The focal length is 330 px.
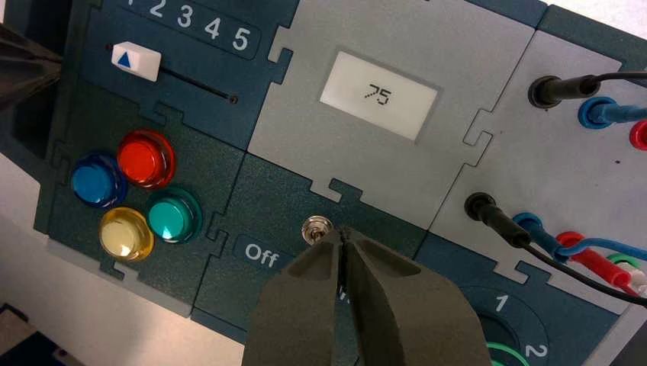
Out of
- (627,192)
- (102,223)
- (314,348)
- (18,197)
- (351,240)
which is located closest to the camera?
(314,348)

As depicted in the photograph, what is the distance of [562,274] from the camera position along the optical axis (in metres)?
0.15

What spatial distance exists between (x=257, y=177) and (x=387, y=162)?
0.07 m

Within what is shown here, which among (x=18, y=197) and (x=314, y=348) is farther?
(x=18, y=197)

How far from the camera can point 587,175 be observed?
143 millimetres

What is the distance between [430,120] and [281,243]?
0.10 meters

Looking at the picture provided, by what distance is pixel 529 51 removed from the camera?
136 millimetres

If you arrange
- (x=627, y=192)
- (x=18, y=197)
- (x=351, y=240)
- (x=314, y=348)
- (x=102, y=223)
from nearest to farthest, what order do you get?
1. (x=314, y=348)
2. (x=351, y=240)
3. (x=627, y=192)
4. (x=102, y=223)
5. (x=18, y=197)

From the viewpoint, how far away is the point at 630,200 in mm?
142

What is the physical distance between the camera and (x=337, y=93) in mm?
152

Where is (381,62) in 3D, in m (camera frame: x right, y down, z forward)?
(0.029, -0.055, 0.146)

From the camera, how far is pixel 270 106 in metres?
0.16

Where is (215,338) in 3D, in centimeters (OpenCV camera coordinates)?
(-9.5, 14.2, 29.6)

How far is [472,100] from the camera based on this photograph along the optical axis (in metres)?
0.14

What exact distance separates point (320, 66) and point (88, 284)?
0.31 m

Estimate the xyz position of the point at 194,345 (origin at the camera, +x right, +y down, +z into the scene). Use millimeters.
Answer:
(-116, 150, 302)

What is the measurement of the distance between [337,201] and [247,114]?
6.2cm

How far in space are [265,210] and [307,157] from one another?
0.04 meters

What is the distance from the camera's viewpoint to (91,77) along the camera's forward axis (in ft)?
0.55

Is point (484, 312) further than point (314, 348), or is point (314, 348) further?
point (484, 312)

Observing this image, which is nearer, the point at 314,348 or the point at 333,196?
the point at 314,348

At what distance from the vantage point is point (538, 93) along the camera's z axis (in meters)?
0.14

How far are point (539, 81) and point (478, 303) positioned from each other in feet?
0.36
